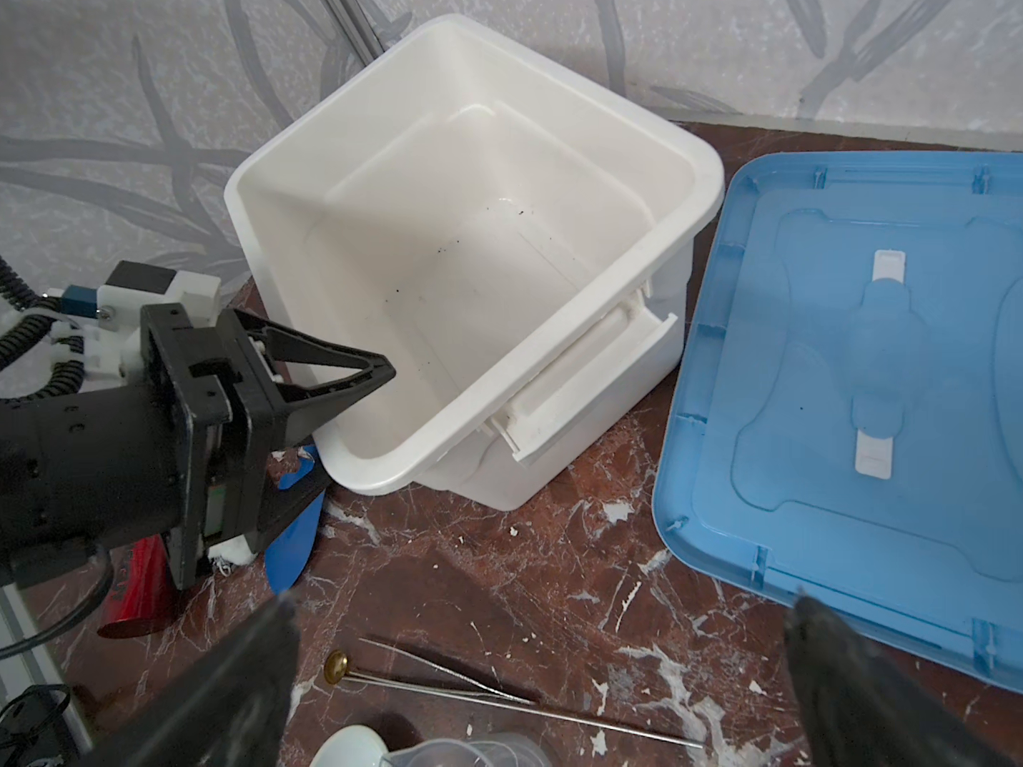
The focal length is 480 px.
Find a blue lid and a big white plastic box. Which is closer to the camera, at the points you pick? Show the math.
Blue lid: at (918, 443), depth ≈ 29.8 cm
Big white plastic box: at (470, 217), depth ≈ 48.6 cm
Comparison: 29.8 < 48.6
Answer: blue lid
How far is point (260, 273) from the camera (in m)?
0.306
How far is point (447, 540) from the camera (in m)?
0.371
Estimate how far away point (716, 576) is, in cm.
29.2
